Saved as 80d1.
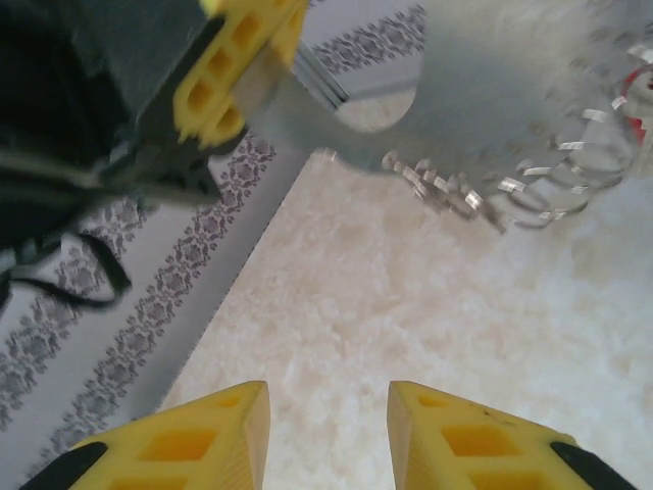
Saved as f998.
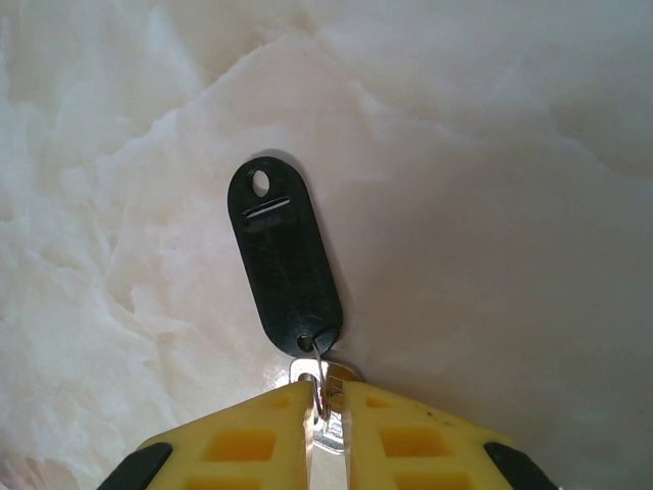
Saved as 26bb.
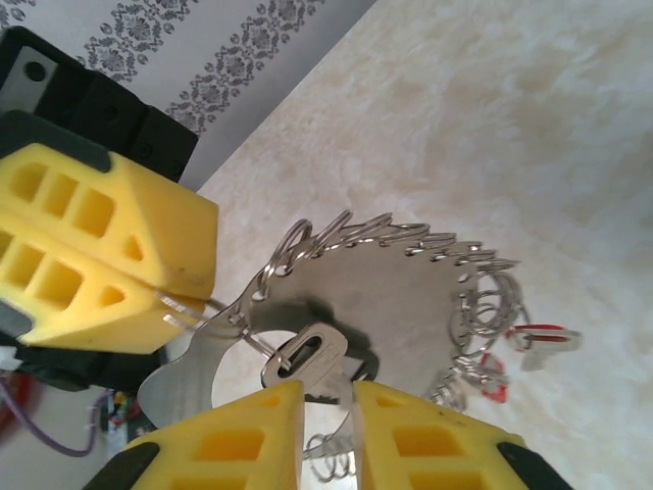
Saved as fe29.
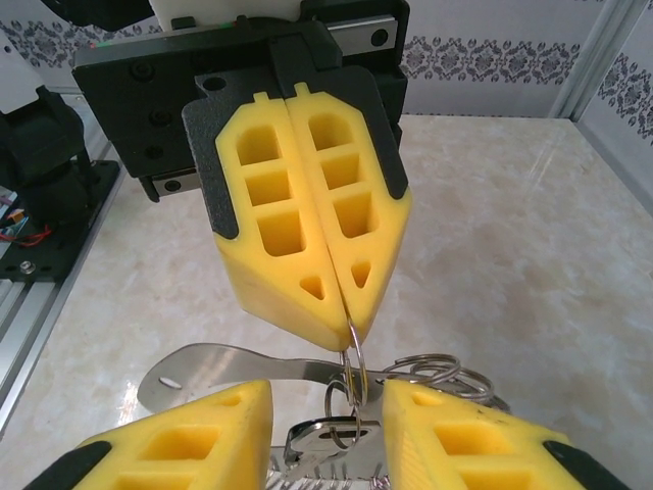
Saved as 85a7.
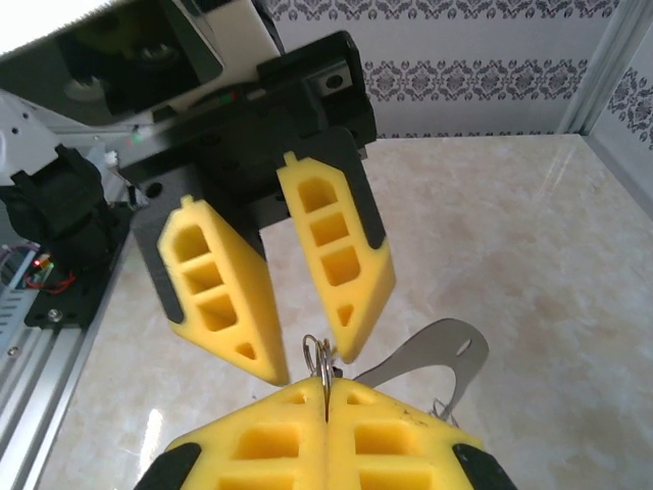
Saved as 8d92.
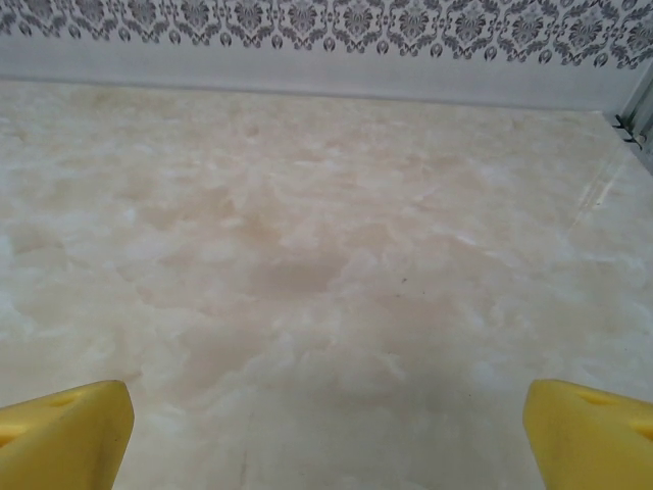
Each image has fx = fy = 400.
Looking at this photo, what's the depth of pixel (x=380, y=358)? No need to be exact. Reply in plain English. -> Relative to the camera, pixel (x=380, y=358) sits at a depth of 229 millimetres.
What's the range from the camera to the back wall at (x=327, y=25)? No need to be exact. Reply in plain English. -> The back wall at (x=327, y=25) sits 436 millimetres from the camera.
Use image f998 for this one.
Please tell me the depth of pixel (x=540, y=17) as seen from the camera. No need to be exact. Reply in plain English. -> Pixel (x=540, y=17) appears at a camera distance of 66 millimetres.
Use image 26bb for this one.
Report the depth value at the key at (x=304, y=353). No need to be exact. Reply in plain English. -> From where the picture was taken, the key at (x=304, y=353) is about 123 millimetres away.
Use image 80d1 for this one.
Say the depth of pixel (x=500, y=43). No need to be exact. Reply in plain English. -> As far as I can tell, pixel (x=500, y=43) is 116 millimetres from the camera.
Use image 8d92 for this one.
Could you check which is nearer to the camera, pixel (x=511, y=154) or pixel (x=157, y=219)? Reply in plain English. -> From the camera's viewpoint, the closer of pixel (x=511, y=154) and pixel (x=157, y=219) is pixel (x=157, y=219).
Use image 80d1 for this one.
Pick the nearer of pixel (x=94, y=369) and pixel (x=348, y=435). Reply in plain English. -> Of pixel (x=94, y=369) and pixel (x=348, y=435), nearest the camera position is pixel (x=348, y=435).
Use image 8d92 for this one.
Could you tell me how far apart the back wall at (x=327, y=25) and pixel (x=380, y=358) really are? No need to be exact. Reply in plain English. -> The segment joining the back wall at (x=327, y=25) and pixel (x=380, y=358) has a length of 373 millimetres.
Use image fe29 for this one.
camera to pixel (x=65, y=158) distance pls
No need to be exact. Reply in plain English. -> Pixel (x=65, y=158) appears at a camera distance of 405 millimetres.
